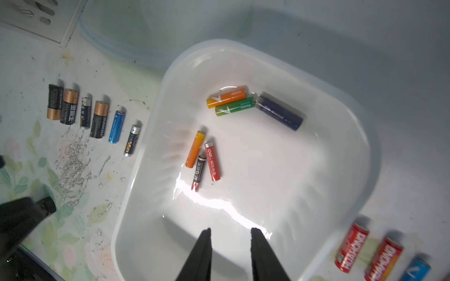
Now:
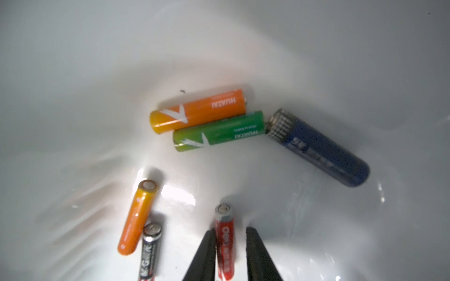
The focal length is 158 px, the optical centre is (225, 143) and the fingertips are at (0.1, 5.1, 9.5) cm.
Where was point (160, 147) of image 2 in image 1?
[209, 115]
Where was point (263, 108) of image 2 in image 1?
[253, 95]
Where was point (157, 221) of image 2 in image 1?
[203, 155]
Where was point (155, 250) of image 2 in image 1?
[202, 166]
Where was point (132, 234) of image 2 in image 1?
[192, 156]
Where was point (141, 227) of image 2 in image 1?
[197, 153]
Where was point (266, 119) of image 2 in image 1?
[254, 99]
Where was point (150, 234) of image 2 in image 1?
[201, 157]
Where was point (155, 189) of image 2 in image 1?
[204, 134]
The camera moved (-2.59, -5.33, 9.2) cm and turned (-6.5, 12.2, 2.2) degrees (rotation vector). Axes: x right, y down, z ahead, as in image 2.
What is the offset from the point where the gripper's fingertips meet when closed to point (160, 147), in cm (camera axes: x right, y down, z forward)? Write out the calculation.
In image 1: (209, 115)
Lens distortion: small
Without the rotation = (209, 115) rotated by (6.5, -12.2, -2.2) degrees = (171, 96)
Parallax in y = 96 - 147 = -51 px
Pixels from centre = 96 - 143 = -47 px
Depth = (focal length * move down - pixels from centre * move ahead) / parallax = (158 * (-5.33) - (-47) * 9.2) / (-51) = (-842.14 - (-432.4)) / (-51) = -409.74 / (-51) = 8.0 cm
Right of the camera = (x - centre x) * depth / focal length = (160 - 225) * 8.0 / 158 = -3.3 cm
Down from the camera = (y - centre y) * depth / focal length = (147 - 143) * 8.0 / 158 = 0.2 cm
Offset = (right, down, depth) - fingertips = (-3.3, 0.2, 8.0) - (0.1, 5.1, 9.5) = (-3.4, -4.9, -1.5) cm
Between the fingers? no
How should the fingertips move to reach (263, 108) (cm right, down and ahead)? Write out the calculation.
In image 1: (253, 95)
Lens distortion: small
Without the rotation = (253, 95) rotated by (6.5, -12.2, -2.2) degrees = (217, 75)
Parallax in x = 217 - 263 = -46 px
Pixels from centre = 217 - 225 = -8 px
Depth = (focal length * move right - pixels from centre * move ahead) / parallax = (158 * (-2.59) - (-8) * 9.2) / (-46) = (-409.22 - (-73.6)) / (-46) = -335.62 / (-46) = 7.3 cm
Right of the camera = (x - centre x) * depth / focal length = (263 - 225) * 7.3 / 158 = 1.8 cm
Down from the camera = (y - centre y) * depth / focal length = (108 - 143) * 7.3 / 158 = -1.6 cm
Offset = (right, down, depth) - fingertips = (1.8, -1.6, 7.3) - (0.1, 5.1, 9.5) = (1.7, -6.7, -2.2) cm
Between the fingers? no
